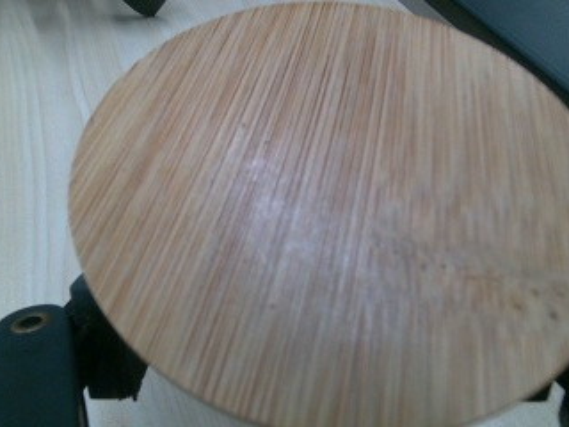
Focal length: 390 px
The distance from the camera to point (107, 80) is 20.0cm.
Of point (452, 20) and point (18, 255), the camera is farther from point (452, 20).
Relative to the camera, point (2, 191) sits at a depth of 16.1cm.
